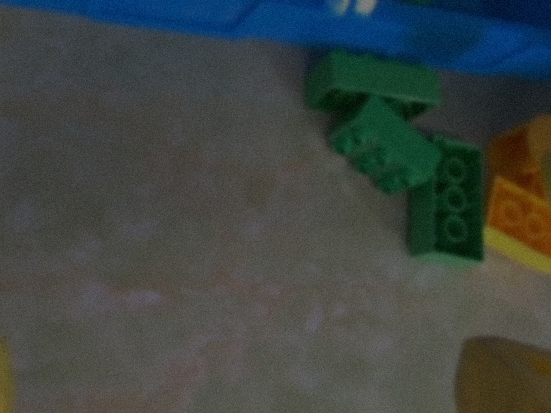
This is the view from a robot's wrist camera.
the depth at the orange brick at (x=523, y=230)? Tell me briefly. The depth is 0.326 m.
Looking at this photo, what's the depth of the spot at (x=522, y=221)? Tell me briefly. 0.324 m from the camera.
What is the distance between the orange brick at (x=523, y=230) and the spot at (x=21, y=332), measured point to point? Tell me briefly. Roughly 0.256 m.
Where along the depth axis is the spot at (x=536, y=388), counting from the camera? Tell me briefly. I'd estimate 0.077 m.
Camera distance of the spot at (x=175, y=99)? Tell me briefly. About 0.283 m.
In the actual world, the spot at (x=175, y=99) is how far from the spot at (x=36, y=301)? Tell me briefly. Close to 0.114 m.
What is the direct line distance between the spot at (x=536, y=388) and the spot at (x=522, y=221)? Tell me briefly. Around 0.267 m, point to point.
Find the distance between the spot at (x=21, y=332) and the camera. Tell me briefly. Roughly 0.235 m from the viewpoint.
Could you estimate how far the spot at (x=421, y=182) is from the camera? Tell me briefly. Close to 0.297 m.
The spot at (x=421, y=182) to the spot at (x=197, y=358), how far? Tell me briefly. It comes to 0.137 m.
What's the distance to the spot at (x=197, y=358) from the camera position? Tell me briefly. Somewhere near 0.262 m.
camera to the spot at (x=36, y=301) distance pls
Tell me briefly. Estimated at 0.240 m.
